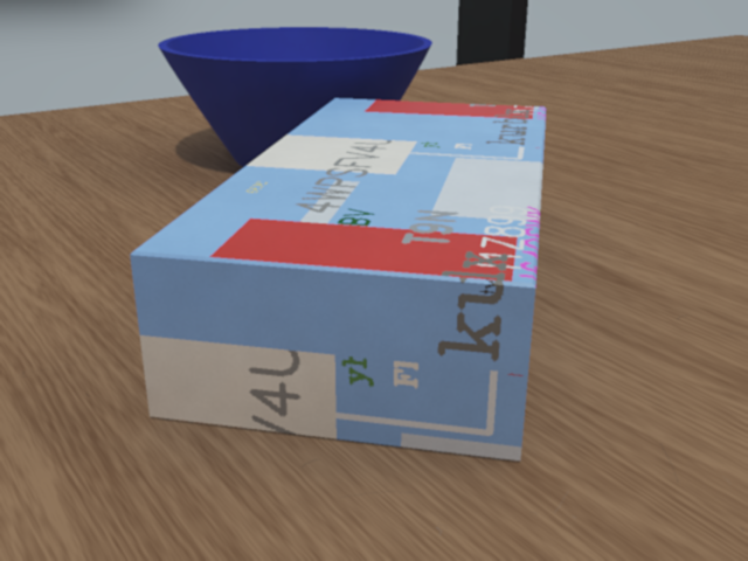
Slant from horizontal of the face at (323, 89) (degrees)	61
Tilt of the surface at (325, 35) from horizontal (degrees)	64
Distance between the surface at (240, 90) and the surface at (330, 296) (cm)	24.1
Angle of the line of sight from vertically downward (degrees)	67
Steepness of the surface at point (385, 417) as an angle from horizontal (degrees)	90
